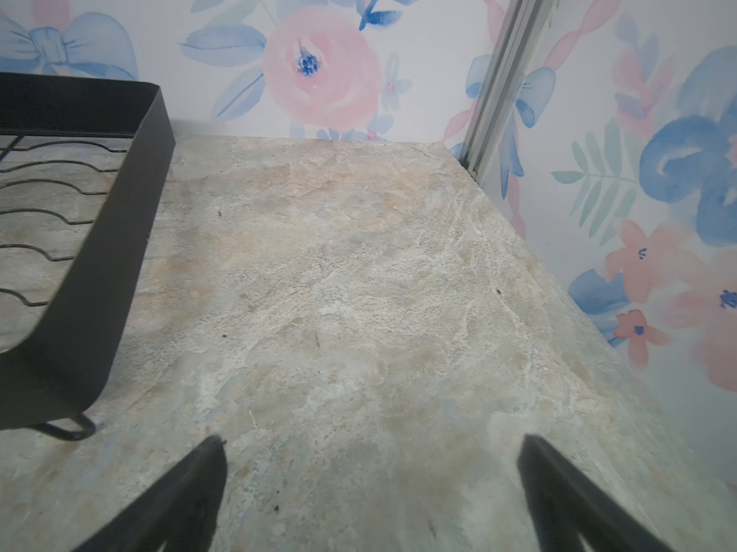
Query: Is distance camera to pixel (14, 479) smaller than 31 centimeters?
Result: yep
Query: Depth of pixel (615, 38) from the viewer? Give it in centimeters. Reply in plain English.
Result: The z-distance from the camera to pixel (615, 38) is 28.1 centimeters.
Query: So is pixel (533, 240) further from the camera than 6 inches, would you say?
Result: yep
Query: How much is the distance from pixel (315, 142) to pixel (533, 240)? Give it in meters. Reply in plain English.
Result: The 3D distance between pixel (315, 142) and pixel (533, 240) comes to 0.306 meters.
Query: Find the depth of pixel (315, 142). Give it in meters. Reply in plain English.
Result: In camera coordinates, pixel (315, 142) has a depth of 0.415 meters.
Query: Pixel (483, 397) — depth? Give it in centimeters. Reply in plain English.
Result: The range from the camera to pixel (483, 397) is 20.5 centimeters.
